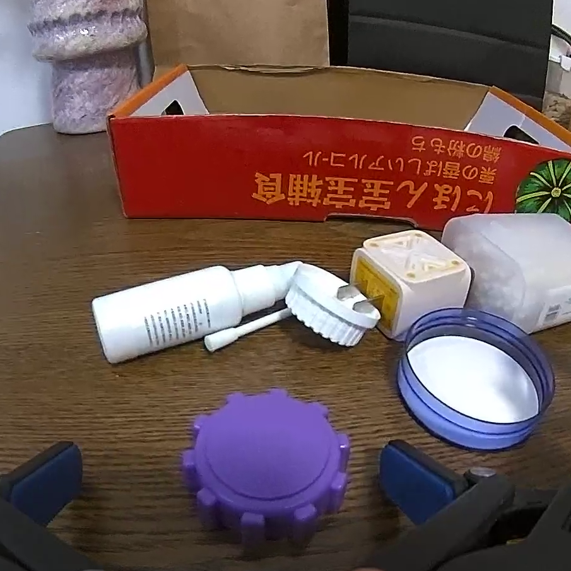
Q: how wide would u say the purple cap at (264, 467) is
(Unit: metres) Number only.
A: 0.052
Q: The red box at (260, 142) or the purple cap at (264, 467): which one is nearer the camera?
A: purple cap
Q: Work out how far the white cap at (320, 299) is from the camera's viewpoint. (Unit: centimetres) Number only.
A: 18.3
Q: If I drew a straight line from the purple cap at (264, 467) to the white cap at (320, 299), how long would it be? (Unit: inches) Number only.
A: 2.9
